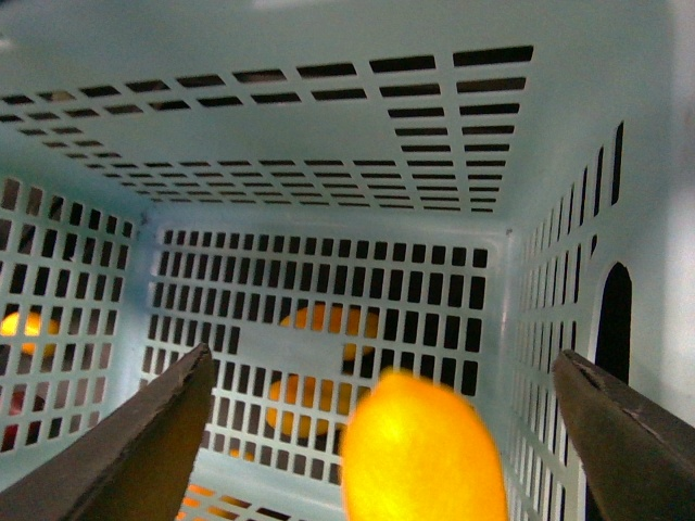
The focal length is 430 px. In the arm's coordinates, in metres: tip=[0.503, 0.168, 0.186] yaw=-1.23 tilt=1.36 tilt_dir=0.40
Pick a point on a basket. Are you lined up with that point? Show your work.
Basket: at (459, 174)
Spot straight below the gripper: (430, 505)
Error right in the picture ≈ 0.040 m
Error up in the picture ≈ 0.140 m
Picture right, in the arm's axes = (cos(yaw), sin(yaw)) = (cos(-1.23), sin(-1.23)) = (0.334, -0.942)
Picture up, in the arm's axes = (-sin(yaw), cos(yaw)) = (0.942, 0.334)
Move = error right · picture right + error up · picture up = 0.040 · (0.334, -0.942) + 0.140 · (0.942, 0.334) = (0.145, 0.009) m
Target = tip + move = (0.503, 0.168) + (0.145, 0.009) = (0.648, 0.177) m
Length of the move = √(0.145² + 0.009²) = 0.145 m
Lined up (within 0.02 m)? 0.145 ≥ 0.02, so no
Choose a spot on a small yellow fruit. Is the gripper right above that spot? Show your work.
Small yellow fruit: at (11, 322)
Spot straight below the gripper: (430, 505)
Error right in the picture ≈ -0.274 m
Error up in the picture ≈ 0.133 m
Picture right, in the arm's axes = (cos(yaw), sin(yaw)) = (cos(-1.23), sin(-1.23)) = (0.334, -0.942)
Picture up, in the arm's axes = (-sin(yaw), cos(yaw)) = (0.942, 0.334)
Move = error right · picture right + error up · picture up = -0.274 · (0.334, -0.942) + 0.133 · (0.942, 0.334) = (0.034, 0.303) m
Target = tip + move = (0.503, 0.168) + (0.034, 0.303) = (0.537, 0.471) m
Length of the move = √(0.034² + 0.303²) = 0.305 m
Lined up (within 0.02 m)? 0.305 ≥ 0.02, so no
